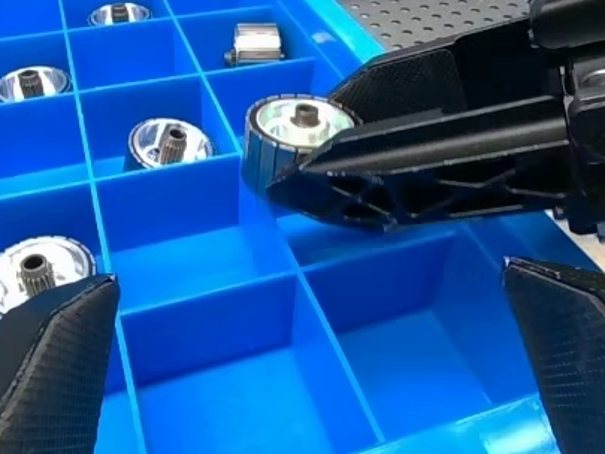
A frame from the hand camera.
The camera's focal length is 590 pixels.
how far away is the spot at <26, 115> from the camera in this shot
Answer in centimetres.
Looks like 21.2 centimetres.
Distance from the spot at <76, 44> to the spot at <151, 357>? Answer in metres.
About 0.148 metres, straight-line.
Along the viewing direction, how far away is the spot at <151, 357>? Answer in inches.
Close to 6.7 inches.
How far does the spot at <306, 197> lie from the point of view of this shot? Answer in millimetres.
The depth is 160 millimetres.
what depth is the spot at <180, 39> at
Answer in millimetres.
That's 249 millimetres.
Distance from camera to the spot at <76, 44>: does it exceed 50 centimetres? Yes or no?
No.
